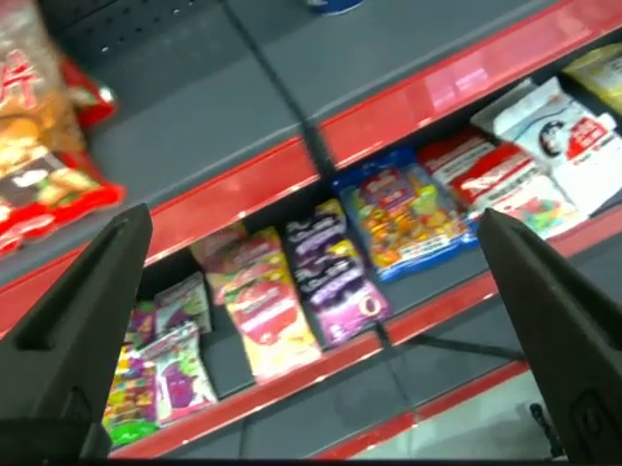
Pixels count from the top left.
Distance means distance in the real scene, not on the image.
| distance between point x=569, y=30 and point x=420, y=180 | 41.7 cm. |
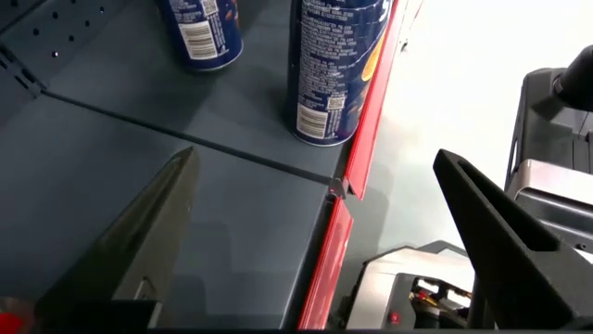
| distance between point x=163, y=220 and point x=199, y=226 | 15.1 cm. |
